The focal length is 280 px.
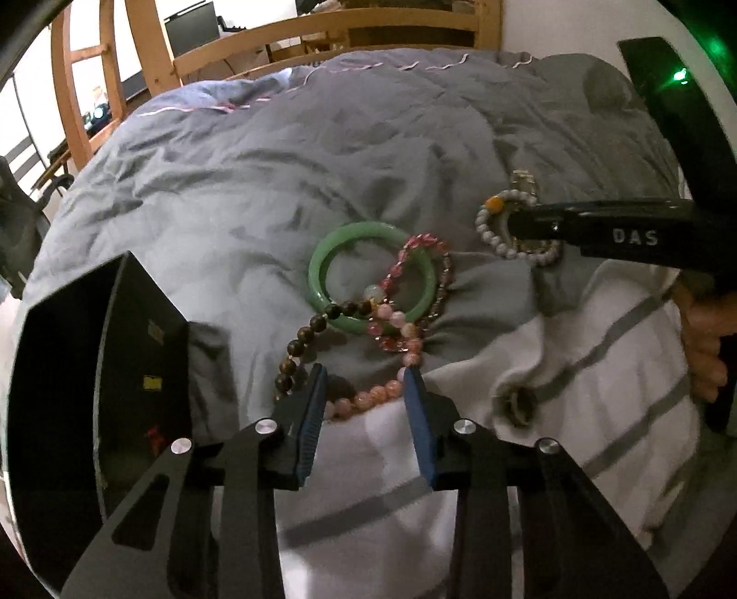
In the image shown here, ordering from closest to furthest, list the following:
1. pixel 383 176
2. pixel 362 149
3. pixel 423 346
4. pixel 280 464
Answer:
pixel 280 464 → pixel 423 346 → pixel 383 176 → pixel 362 149

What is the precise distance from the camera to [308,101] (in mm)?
294

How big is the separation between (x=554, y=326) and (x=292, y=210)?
185 mm

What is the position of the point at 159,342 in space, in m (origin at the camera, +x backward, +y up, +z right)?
(-0.113, -0.018, -0.103)

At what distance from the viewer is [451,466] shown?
6.3 centimetres

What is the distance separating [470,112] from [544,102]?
145mm

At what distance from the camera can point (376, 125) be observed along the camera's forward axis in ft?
0.847

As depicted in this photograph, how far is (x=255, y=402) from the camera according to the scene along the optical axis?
0.396ft

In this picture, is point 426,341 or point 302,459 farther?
point 426,341

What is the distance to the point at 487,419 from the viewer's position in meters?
0.114

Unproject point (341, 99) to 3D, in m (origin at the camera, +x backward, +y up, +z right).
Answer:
(-0.294, 0.267, -0.031)

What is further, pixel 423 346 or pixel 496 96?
pixel 496 96

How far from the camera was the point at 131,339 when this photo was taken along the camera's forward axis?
0.298ft

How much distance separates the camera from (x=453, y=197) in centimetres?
19.0

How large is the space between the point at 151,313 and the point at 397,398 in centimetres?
12.8

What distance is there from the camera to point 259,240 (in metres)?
0.176

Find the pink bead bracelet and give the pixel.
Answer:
[369, 399]

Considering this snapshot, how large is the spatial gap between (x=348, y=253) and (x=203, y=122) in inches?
14.15
